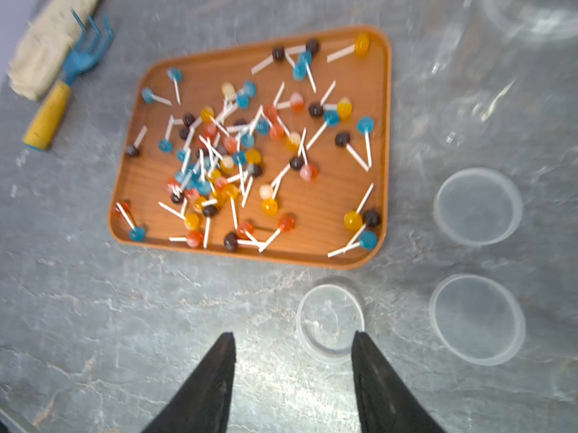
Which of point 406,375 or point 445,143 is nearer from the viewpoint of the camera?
point 406,375

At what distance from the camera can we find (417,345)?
0.612 ft

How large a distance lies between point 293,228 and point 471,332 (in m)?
0.155

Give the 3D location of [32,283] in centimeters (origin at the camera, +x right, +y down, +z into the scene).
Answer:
(-33.8, 8.3, 32.6)

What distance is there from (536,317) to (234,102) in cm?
32.1

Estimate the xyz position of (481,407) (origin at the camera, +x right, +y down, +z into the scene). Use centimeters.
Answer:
(13.3, 12.3, 16.9)

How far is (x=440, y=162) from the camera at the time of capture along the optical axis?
0.205 m

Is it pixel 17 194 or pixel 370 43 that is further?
pixel 17 194

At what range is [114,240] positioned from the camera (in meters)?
0.299

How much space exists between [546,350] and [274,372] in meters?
0.197

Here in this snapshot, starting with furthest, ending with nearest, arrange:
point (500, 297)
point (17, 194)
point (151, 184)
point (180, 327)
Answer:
point (17, 194), point (151, 184), point (180, 327), point (500, 297)

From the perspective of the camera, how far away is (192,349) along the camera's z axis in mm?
241

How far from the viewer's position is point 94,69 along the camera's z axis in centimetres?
37.9

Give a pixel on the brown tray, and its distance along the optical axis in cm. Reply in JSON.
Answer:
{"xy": [384, 112], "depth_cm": 22.1}

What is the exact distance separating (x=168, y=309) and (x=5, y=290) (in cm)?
27.7

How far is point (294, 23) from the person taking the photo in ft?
0.917

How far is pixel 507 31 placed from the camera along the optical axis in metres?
0.209

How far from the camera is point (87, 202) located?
1.067ft

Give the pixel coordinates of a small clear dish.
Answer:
(330, 322)
